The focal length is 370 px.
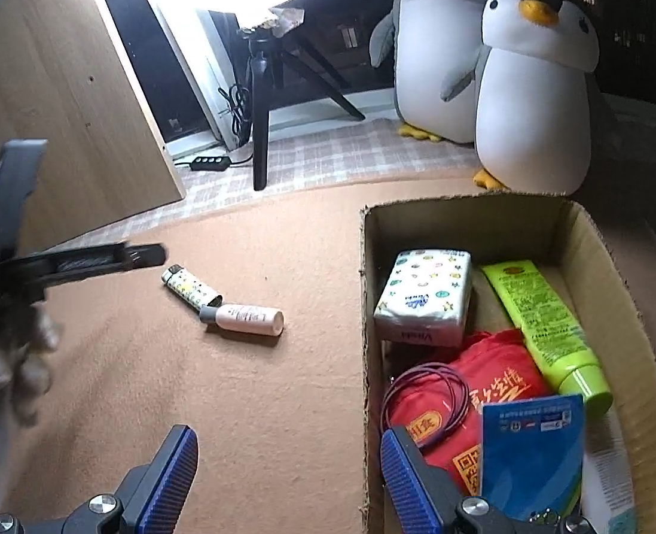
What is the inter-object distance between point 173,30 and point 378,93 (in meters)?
0.300

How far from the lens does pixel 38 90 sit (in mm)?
343

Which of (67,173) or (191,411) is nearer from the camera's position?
(191,411)

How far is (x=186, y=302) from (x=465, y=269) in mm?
245

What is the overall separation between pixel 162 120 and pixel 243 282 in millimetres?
378

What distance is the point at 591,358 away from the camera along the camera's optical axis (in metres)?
0.159

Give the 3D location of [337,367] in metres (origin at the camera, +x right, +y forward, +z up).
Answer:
(0.007, 0.254, -0.070)

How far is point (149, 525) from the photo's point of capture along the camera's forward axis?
59 millimetres

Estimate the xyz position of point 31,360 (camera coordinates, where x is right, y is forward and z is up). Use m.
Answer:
(-0.191, 0.177, -0.052)

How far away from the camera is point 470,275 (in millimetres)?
243

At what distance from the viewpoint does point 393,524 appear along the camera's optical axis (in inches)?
6.77

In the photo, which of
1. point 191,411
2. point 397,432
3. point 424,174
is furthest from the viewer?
point 424,174

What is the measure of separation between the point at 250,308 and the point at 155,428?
123 mm

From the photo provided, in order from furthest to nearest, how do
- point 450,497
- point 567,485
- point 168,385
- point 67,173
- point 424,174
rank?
1. point 67,173
2. point 424,174
3. point 168,385
4. point 567,485
5. point 450,497

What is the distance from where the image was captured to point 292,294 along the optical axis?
1.007ft

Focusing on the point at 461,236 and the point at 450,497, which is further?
the point at 461,236

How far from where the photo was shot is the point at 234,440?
0.230m

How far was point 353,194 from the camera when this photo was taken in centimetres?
38.1

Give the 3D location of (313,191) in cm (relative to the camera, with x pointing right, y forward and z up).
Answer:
(-1.4, 39.8, 8.3)

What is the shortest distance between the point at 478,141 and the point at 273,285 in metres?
0.242

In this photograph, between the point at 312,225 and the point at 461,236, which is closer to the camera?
the point at 461,236

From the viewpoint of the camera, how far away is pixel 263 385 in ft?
0.838

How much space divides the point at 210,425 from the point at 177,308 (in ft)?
0.420
